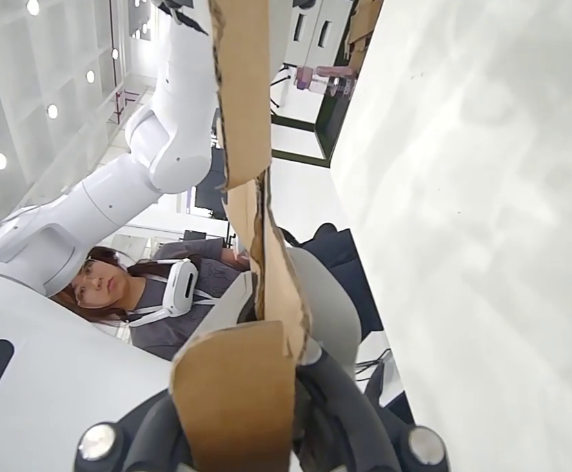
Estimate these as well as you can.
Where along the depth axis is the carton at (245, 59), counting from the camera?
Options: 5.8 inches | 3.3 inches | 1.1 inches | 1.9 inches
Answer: 3.3 inches
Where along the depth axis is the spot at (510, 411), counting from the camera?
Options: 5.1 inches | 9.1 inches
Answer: 9.1 inches
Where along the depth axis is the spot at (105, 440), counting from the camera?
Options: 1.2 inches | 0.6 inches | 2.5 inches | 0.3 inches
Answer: 2.5 inches
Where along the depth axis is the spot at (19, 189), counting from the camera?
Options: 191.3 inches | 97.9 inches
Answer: 191.3 inches
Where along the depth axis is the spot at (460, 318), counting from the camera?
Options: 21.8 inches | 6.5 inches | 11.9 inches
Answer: 11.9 inches
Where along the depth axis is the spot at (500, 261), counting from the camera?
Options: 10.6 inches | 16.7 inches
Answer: 10.6 inches
